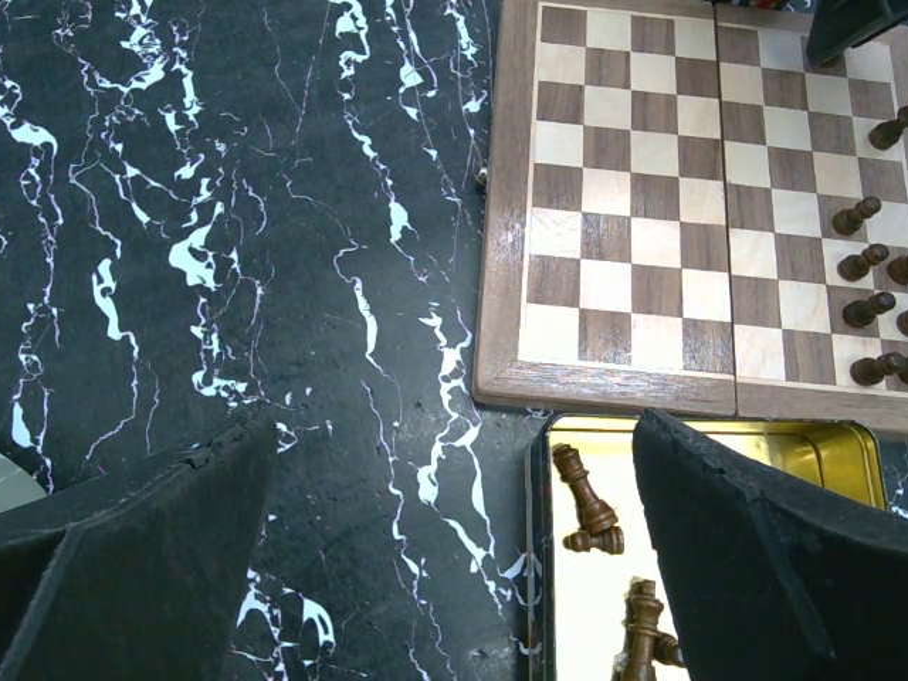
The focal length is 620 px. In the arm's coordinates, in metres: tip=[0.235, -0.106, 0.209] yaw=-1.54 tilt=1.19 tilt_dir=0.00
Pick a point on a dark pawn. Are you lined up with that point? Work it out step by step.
Dark pawn: at (886, 135)
Where the gripper would land, going straight down: (432, 489)
Gap right in the image ≈ 0.282 m
Gap up in the image ≈ 0.213 m
Image right, in the arm's axes = (cos(yaw), sin(yaw)) = (cos(-1.54), sin(-1.54)) = (0.031, -1.000)
Image up, in the arm's axes = (-sin(yaw), cos(yaw)) = (1.000, 0.031)
Move = gap right × image right + gap up × image up = 0.282 × (0.031, -1.000) + 0.213 × (1.000, 0.031) = (0.222, -0.275) m
Target = tip + move = (0.235, -0.106) + (0.222, -0.275) = (0.457, -0.381) m
Distance to move = √(0.222² + (-0.275)²) = 0.353 m
Lined up (within 0.02 m)? 0.353 ≥ 0.02, so no
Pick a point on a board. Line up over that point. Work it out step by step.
Board: at (667, 294)
Where the gripper would land, going straight down: (432, 489)
Gap right in the image ≈ 0.131 m
Gap up in the image ≈ 0.106 m
Image right, in the arm's axes = (cos(yaw), sin(yaw)) = (cos(-1.54), sin(-1.54)) = (0.031, -1.000)
Image up, in the arm's axes = (-sin(yaw), cos(yaw)) = (1.000, 0.031)
Move = gap right × image right + gap up × image up = 0.131 × (0.031, -1.000) + 0.106 × (1.000, 0.031) = (0.110, -0.128) m
Target = tip + move = (0.235, -0.106) + (0.110, -0.128) = (0.345, -0.234) m
Distance to move = √(0.110² + (-0.128)²) = 0.169 m
Lined up before moving (within 0.02 m)? 0.169 ≥ 0.02, so no
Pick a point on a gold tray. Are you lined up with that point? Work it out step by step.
Gold tray: at (822, 450)
Where the gripper would land, going straight down: (432, 489)
Gap right in the image ≈ 0.214 m
Gap up in the image ≈ 0.018 m
Image right, in the arm's axes = (cos(yaw), sin(yaw)) = (cos(-1.54), sin(-1.54)) = (0.031, -1.000)
Image up, in the arm's axes = (-sin(yaw), cos(yaw)) = (1.000, 0.031)
Move = gap right × image right + gap up × image up = 0.214 × (0.031, -1.000) + 0.018 × (1.000, 0.031) = (0.025, -0.213) m
Target = tip + move = (0.235, -0.106) + (0.025, -0.213) = (0.260, -0.319) m
Distance to move = √(0.025² + (-0.213)²) = 0.214 m
Lined up (within 0.02 m)? 0.214 ≥ 0.02, so no
